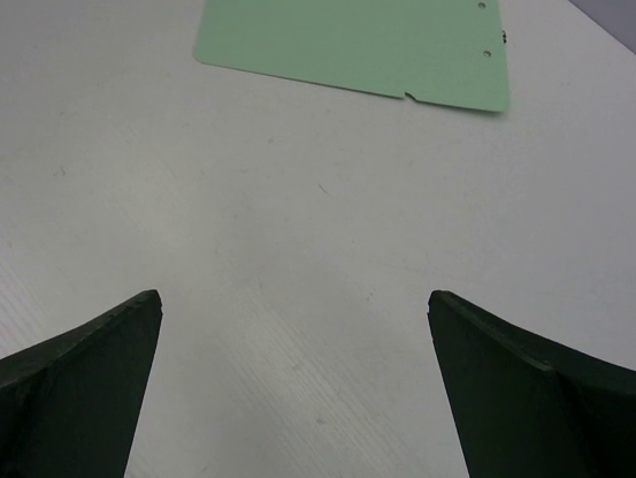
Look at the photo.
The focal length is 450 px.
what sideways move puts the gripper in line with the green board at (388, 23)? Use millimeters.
right 97 mm
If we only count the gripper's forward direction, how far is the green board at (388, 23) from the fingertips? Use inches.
about 15.4 in
